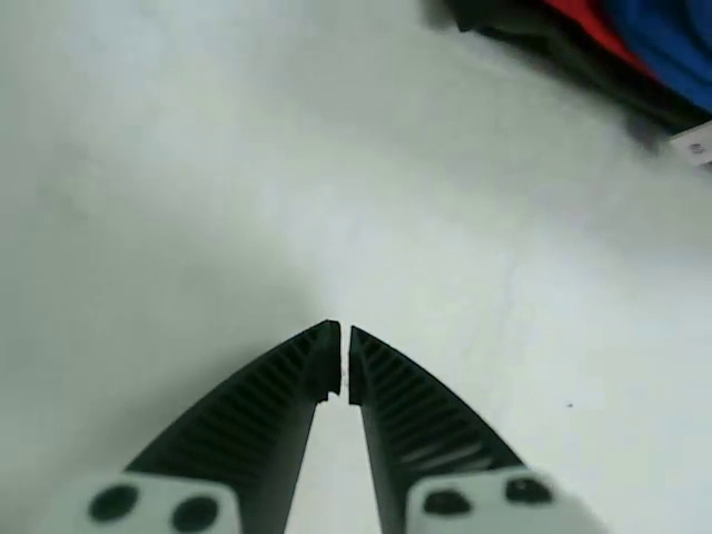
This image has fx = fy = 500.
how far the surface at (x=690, y=284) from the surface at (x=170, y=405)
A: 0.160 m
B: 0.770 m
C: 0.351 m
A: 0.160 m
The surface at (x=690, y=284) — depth?
A: 0.162 m
B: 0.328 m
C: 0.080 m
A: 0.162 m
What's nearer the camera in this picture, the surface at (x=283, y=200) or the surface at (x=635, y=130)?
A: the surface at (x=635, y=130)
B: the surface at (x=283, y=200)
B: the surface at (x=283, y=200)
What's the distance from my viewpoint to the surface at (x=68, y=320)?
A: 0.123 m
B: 0.067 m
C: 0.224 m
A: 0.123 m
For this image, determine the depth of the surface at (x=170, y=405).
A: 0.069 m
B: 0.231 m
C: 0.127 m
D: 0.422 m
C: 0.127 m
Measure the straight-line distance from the surface at (x=283, y=200) to the surface at (x=635, y=130).
A: 0.228 m
B: 0.114 m
B: 0.114 m
Tell me how far into the scene the surface at (x=91, y=195) sits, measured from the camera.
A: 0.070 m
B: 0.022 m
C: 0.039 m
D: 0.125 m
D: 0.125 m
In this photo, does the surface at (x=234, y=57) lie less than 0.3 m from the point the shot was taken from?
A: Yes
B: No
A: Yes
